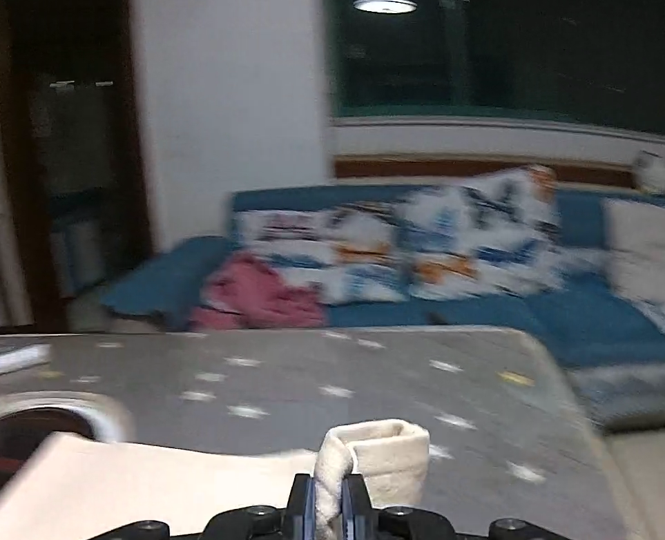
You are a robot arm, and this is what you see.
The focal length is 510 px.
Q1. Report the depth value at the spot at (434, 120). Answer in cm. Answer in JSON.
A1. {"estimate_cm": 247.4}

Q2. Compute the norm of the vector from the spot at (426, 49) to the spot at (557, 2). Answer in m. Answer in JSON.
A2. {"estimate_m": 0.844}

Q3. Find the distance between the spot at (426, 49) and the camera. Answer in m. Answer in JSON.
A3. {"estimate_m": 2.601}

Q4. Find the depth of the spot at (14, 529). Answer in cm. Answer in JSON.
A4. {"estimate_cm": 32.6}

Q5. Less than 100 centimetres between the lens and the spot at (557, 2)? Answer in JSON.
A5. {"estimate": false}

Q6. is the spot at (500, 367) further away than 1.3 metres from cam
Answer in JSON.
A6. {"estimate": false}

